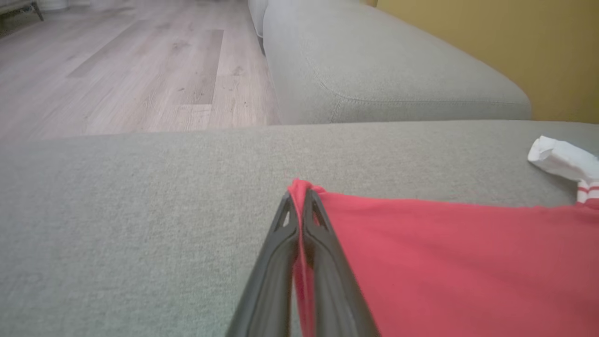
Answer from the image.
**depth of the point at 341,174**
7.9 inches.

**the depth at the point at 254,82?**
45.7 inches.

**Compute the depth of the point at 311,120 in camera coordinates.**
18.5 inches.

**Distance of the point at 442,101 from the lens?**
17.7 inches.

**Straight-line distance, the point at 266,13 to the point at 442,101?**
40.0 inches.

